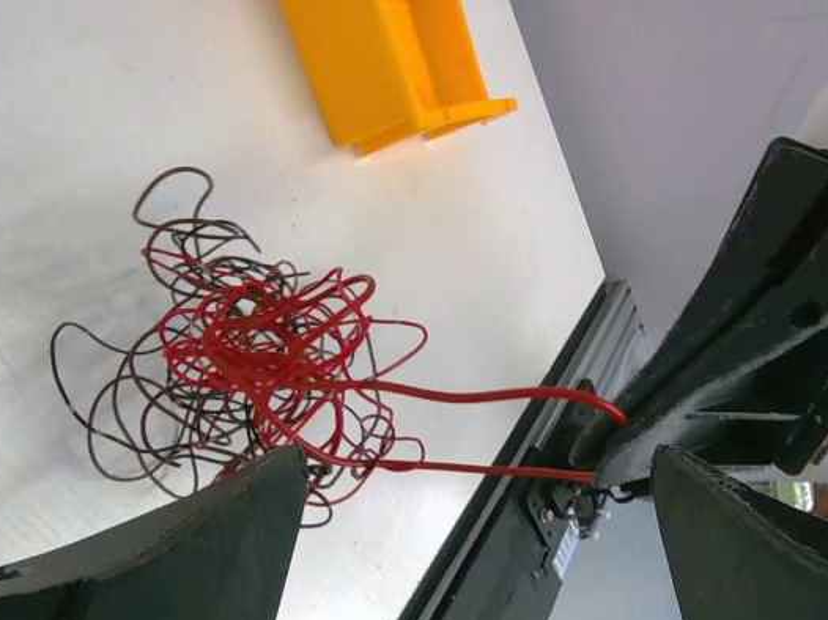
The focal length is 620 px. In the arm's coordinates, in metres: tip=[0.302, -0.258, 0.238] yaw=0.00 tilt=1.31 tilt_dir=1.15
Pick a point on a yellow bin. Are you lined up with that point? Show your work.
Yellow bin: at (391, 63)
Where the gripper would land if lowered straight down: (61, 479)
Offset right in the image ≈ 0.115 m
Offset up in the image ≈ 0.247 m
Image right, in the arm's axes = (cos(yaw), sin(yaw)) = (cos(0.00), sin(0.00)) = (1.000, 0.000)
Image up, in the arm's axes = (-sin(yaw), cos(yaw)) = (0.000, 1.000)
Move = offset right × image right + offset up × image up = 0.115 × (1.000, 0.000) + 0.247 × (0.000, 1.000) = (0.115, 0.247) m
Target = tip + move = (0.302, -0.258) + (0.115, 0.247) = (0.417, -0.011) m
Distance to move = √(0.115² + 0.247²) = 0.272 m
Lined up (within 0.02 m)? 0.272 ≥ 0.02, so no
